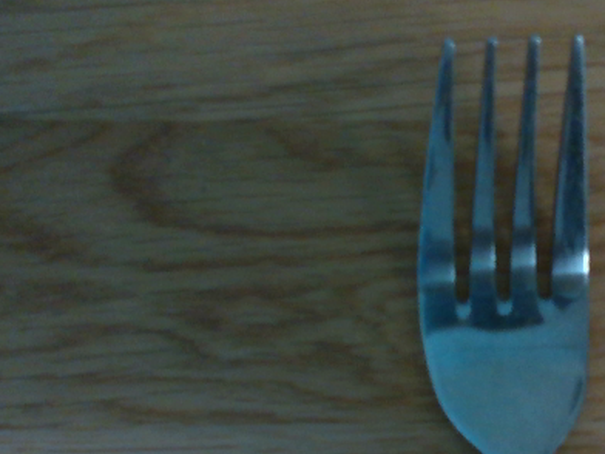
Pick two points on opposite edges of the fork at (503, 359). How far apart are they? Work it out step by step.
True size ≈ 2.5 cm
Endpoints: (426, 359), (587, 359)
Size in pixels = 587 − 426 = 161 px
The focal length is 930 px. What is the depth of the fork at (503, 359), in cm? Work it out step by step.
Distance = focal length × true size / size in pixels = 930 × 2.5 / 161 = 14.4 cm
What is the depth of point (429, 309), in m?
0.150
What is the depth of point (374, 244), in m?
0.155
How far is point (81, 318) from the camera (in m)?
0.153
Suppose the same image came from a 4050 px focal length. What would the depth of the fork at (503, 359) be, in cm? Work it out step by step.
Distance = focal length × true size / size in pixels = 4050 × 2.5 / 161 = 62.9 cm
